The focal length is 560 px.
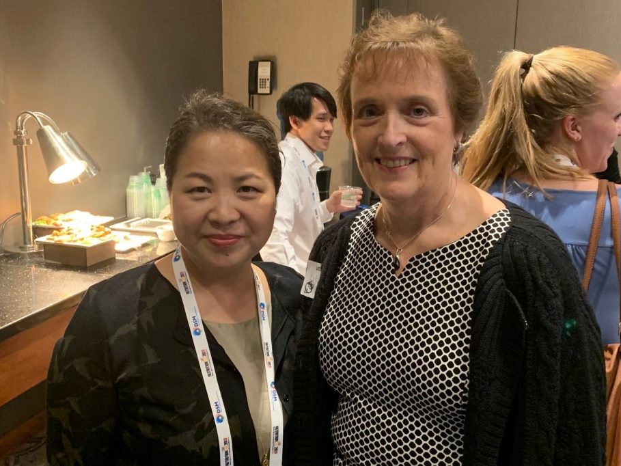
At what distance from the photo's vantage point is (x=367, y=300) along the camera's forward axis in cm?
116

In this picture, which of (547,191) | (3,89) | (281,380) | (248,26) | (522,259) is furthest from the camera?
(248,26)

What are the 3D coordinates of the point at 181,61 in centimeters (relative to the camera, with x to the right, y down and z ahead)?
(-87, -116, 382)

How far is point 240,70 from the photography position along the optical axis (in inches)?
169

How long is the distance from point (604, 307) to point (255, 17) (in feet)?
11.5

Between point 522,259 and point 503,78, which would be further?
point 503,78

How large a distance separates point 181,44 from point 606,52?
9.15ft

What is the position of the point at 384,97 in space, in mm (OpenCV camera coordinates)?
(137, -251, 1045)

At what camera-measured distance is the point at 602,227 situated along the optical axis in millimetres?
1312

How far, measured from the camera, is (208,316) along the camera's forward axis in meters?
1.13

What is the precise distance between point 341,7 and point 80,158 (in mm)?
2260

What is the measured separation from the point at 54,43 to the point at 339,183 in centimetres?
214

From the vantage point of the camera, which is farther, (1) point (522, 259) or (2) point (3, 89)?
(2) point (3, 89)

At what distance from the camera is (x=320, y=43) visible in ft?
13.1

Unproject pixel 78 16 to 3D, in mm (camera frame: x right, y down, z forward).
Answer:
(-1175, -1097, 2874)

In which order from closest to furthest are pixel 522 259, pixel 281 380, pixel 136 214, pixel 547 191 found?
pixel 522 259, pixel 281 380, pixel 547 191, pixel 136 214

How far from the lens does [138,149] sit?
3.48 m

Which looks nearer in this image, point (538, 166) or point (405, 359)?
point (405, 359)

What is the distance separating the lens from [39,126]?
262 cm

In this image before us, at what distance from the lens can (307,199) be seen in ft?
8.76

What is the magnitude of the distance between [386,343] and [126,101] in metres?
2.74

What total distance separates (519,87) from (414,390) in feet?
2.89

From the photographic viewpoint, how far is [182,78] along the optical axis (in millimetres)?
3861
